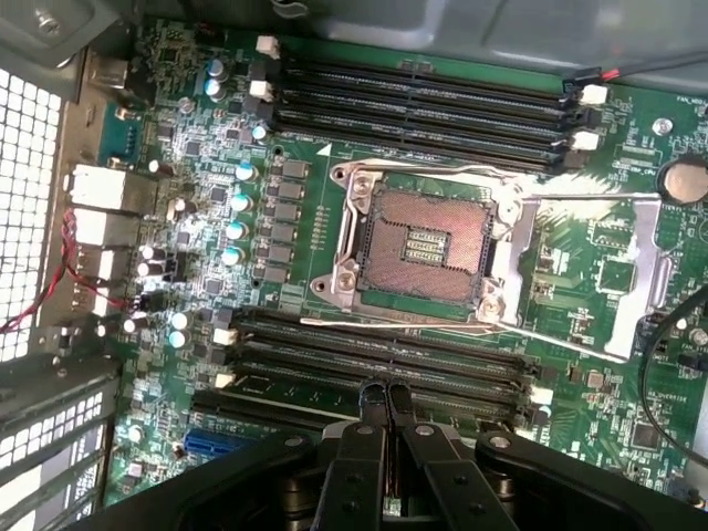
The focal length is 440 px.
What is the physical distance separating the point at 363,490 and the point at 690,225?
0.210 meters

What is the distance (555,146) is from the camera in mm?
200

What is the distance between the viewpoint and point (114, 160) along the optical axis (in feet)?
0.702

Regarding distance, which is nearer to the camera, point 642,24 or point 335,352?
point 642,24

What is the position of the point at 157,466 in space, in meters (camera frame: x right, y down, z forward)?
(-0.103, 0.103, 0.226)

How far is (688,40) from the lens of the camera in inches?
6.38

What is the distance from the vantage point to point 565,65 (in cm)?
19.6

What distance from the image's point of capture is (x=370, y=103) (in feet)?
0.690

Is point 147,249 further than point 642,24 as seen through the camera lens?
Yes

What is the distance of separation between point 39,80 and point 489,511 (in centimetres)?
21.1

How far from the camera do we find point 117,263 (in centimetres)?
21.4

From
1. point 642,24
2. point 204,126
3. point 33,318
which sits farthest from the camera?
point 204,126

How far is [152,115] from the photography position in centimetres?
22.0

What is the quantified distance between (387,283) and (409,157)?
0.204 feet

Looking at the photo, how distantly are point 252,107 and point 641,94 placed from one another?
184 mm

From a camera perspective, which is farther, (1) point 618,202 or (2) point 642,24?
(1) point 618,202

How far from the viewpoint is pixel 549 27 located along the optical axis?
0.559 ft

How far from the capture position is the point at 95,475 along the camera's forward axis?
0.727 ft

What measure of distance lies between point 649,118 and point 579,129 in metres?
0.041

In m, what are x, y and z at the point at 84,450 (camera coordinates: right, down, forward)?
(-0.131, 0.088, 0.210)

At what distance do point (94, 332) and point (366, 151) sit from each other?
16.7cm

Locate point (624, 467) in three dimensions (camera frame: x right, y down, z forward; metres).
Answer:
(0.132, 0.096, 0.210)

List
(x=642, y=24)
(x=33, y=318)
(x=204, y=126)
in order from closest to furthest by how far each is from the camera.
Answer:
1. (x=642, y=24)
2. (x=33, y=318)
3. (x=204, y=126)
